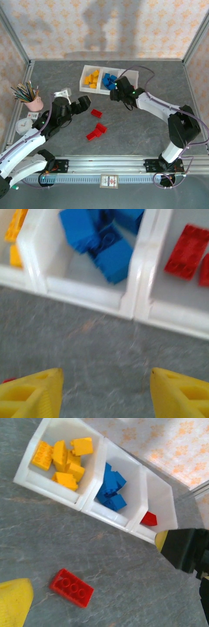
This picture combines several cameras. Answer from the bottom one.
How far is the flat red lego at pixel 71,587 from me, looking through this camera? 270 millimetres
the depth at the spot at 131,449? 621 millimetres
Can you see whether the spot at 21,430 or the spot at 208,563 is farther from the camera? The spot at 21,430
